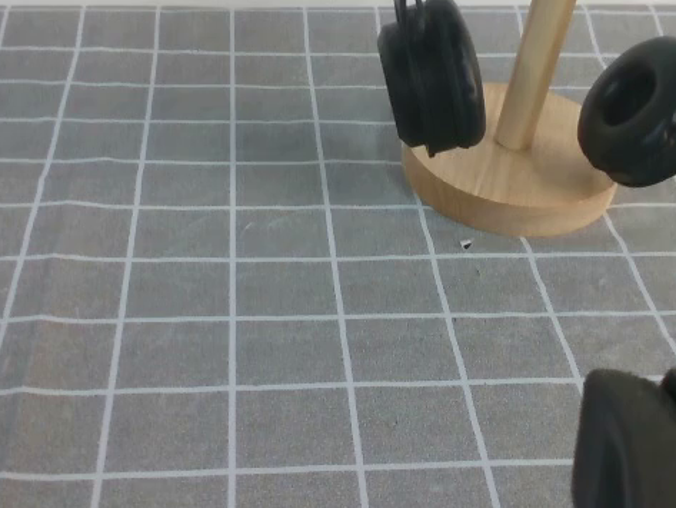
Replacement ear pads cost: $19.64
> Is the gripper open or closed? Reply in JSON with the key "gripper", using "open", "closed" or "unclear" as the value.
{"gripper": "unclear"}
> How far off is the surface at <253, 324> from the surface at <665, 355>? Use m. Round it.
0.18 m
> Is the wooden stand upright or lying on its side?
The wooden stand is upright.
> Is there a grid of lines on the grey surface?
Yes, there is.
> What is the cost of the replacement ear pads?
$19.64
